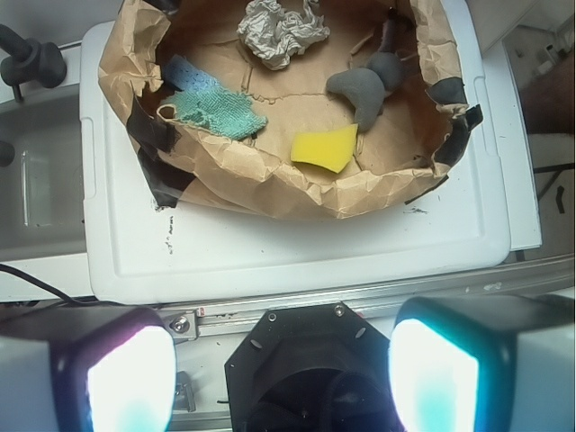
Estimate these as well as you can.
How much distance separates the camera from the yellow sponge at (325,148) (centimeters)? ~26 centimeters
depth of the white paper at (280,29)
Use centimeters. ~25 centimeters
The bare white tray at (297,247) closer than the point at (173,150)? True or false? false
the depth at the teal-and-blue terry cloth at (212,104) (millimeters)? ~261 millimeters
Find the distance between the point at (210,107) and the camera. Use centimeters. ~26 centimeters
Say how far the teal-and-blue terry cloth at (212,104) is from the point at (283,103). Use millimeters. ~68 millimeters
